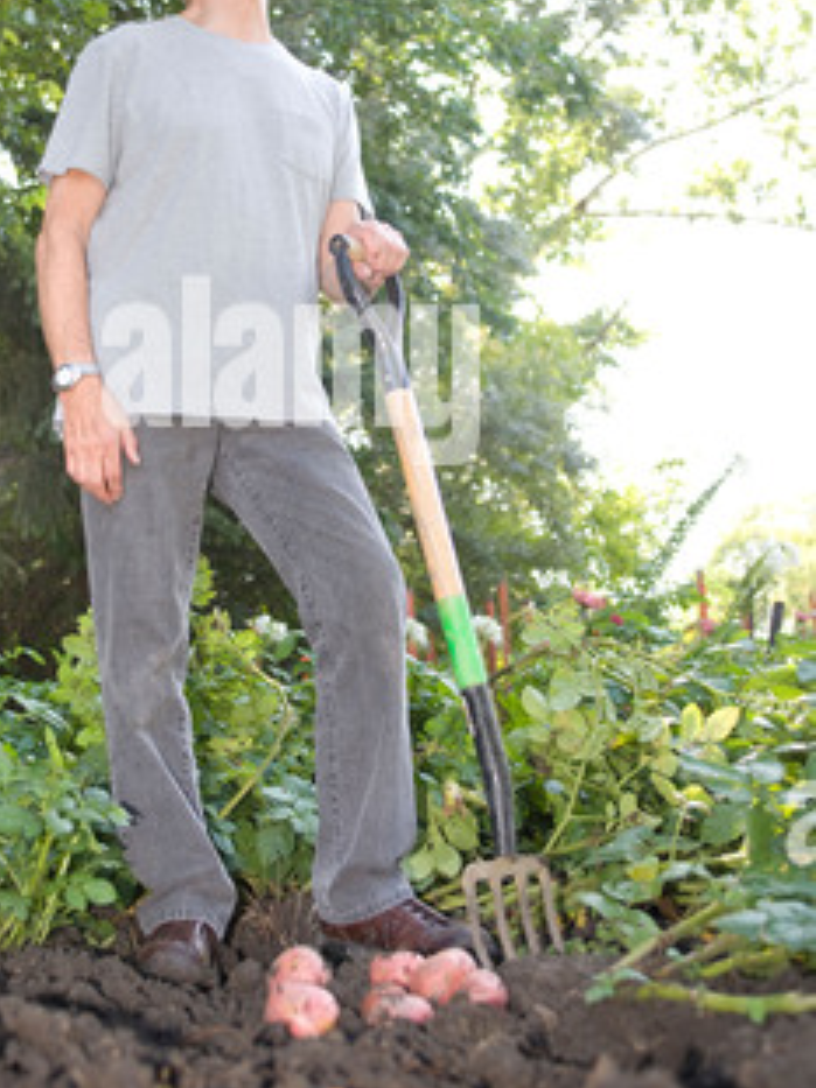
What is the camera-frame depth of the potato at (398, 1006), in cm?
203.5
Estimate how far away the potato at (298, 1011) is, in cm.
201.6
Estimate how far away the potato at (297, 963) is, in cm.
218.8
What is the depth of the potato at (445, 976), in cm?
213.7
